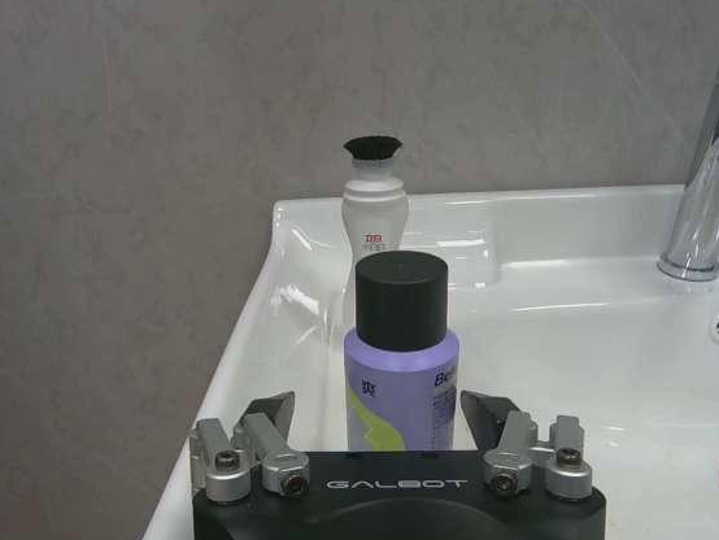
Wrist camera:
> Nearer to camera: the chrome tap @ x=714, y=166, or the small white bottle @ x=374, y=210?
small white bottle
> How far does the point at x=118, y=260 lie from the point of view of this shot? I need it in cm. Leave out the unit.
54.6
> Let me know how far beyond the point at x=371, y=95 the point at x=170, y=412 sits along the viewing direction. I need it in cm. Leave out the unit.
12.6
